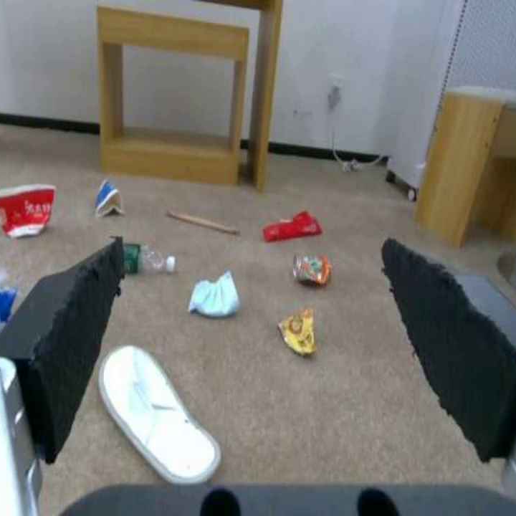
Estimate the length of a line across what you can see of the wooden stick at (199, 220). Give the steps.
True span ~ 25.4 cm
Opposite edges: (167, 212), (239, 232)
Span in the image = sqrt((239 - 167)**2 + (232 - 212)**2) = 75 px
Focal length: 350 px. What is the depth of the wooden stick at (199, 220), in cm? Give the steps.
Depth = focal length * true span / span in the image = 350 * 25.4 / 75 = 118.5 cm
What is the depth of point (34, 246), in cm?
93.6
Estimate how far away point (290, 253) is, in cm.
108.9
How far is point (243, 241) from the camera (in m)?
1.11
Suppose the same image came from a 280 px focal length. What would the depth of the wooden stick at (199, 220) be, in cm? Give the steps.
Depth = focal length * true span / span in the image = 280 * 25.4 / 75 = 94.8 cm
